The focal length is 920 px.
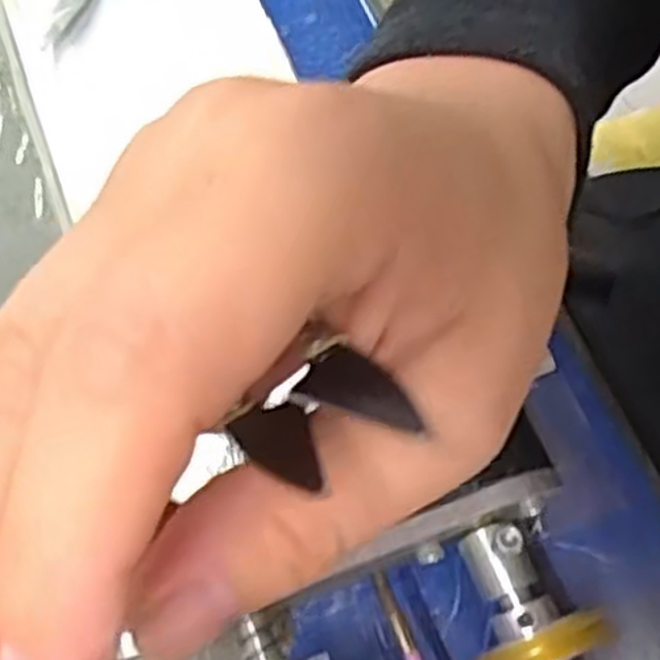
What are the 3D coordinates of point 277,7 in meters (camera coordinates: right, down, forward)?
(-0.021, -0.126, 0.354)

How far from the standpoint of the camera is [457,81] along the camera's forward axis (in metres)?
0.194

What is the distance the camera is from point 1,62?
32.8 centimetres

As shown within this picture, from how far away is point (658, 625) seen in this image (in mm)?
267

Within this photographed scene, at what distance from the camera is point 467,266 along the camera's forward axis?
137 millimetres

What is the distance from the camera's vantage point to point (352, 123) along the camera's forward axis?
0.119 m

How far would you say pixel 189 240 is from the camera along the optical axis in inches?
4.24

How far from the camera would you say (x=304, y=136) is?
11.6 centimetres

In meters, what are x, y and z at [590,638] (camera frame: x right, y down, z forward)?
(0.059, 0.070, 0.215)

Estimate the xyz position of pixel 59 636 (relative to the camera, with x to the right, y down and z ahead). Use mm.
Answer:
(-29, 33, 99)

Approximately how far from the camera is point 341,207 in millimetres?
115

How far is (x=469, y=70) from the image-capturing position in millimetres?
194
